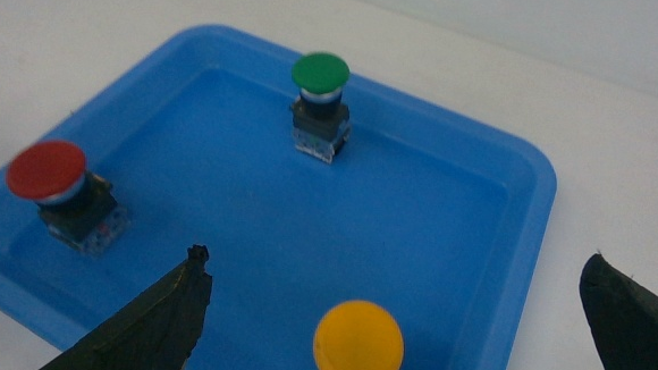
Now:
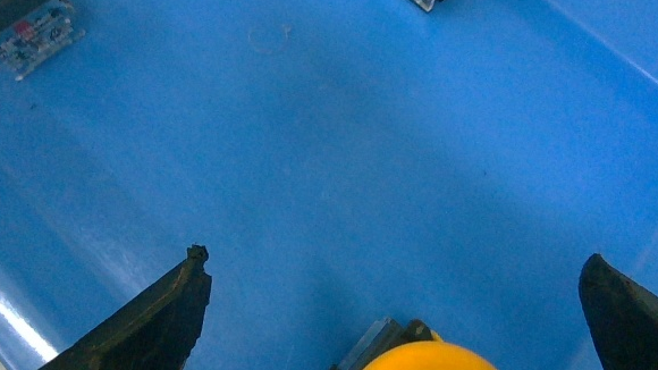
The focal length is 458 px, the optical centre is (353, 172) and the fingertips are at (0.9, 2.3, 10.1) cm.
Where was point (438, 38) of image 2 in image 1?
[340, 175]
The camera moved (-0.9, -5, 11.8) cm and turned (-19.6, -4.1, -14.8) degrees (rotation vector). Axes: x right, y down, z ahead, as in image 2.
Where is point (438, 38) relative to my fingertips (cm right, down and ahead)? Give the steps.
Match in image 1: (340, 175)
Lens distortion: small
With the camera's turn undone = (340, 175) rotated by (19.6, 4.1, 14.8) degrees = (394, 15)
Shift in x = 394 - 438 = -44 px
Pixels from centre = 394 - 353 = 41 px
Depth = (focal length × move right - pixels from centre × move ahead) / shift = (458 × (-0.9) - 41 × 11.8) / (-44) = (-412.2 - 483.8) / (-44) = -896 / (-44) = 20.4 cm
Right of the camera = (x - centre x) × depth / focal length = (438 - 353) × 20.4 / 458 = 3.8 cm
Down from the camera = (y - centre y) × depth / focal length = (38 - 172) × 20.4 / 458 = -6.0 cm
Offset = (right, down, depth) - fingertips = (3.8, -6.0, 20.4) - (0.9, 2.3, 10.1) = (2.9, -8.3, 10.3) cm
Would closing now pinch that exact spot? no
